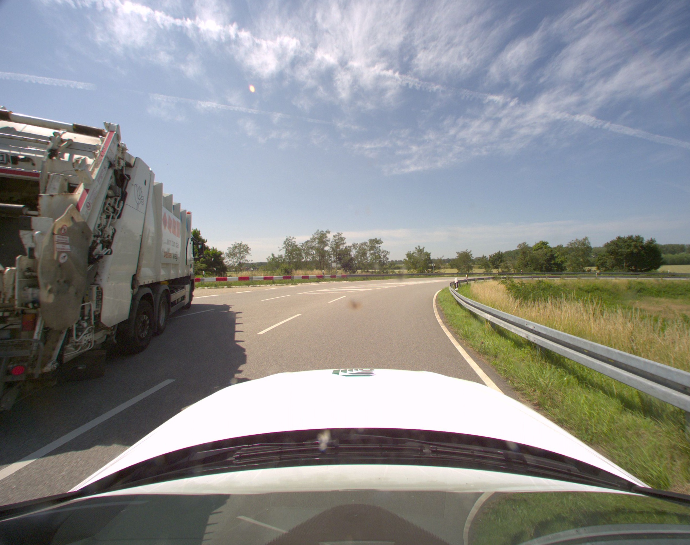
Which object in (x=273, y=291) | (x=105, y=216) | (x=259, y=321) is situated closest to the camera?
(x=105, y=216)

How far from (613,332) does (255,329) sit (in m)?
7.59

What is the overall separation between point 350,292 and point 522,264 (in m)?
79.7

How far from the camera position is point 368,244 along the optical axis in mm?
43712

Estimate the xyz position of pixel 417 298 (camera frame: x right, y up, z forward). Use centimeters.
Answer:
(386, -158, 1471)

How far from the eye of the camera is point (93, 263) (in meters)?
3.14

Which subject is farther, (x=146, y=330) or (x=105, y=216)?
(x=146, y=330)

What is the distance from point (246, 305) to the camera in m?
10.9

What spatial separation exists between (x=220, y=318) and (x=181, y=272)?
5.97 feet

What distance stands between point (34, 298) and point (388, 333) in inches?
227

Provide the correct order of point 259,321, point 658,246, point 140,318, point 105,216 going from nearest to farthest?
point 105,216, point 140,318, point 259,321, point 658,246

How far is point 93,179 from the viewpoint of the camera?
297 centimetres

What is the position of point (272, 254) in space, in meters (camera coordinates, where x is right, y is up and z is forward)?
(-11.58, 2.41, 38.43)

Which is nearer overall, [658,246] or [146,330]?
[146,330]

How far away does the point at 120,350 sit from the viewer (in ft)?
13.6

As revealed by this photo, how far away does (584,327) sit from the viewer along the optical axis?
18.0ft

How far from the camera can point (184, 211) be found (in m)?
8.15

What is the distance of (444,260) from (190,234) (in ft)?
172

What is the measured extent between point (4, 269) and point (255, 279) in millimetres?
22233

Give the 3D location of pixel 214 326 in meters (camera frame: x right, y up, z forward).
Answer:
(-3.62, -1.47, 6.88)

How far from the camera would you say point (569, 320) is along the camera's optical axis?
5.60 meters

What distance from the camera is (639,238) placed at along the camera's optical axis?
5987cm
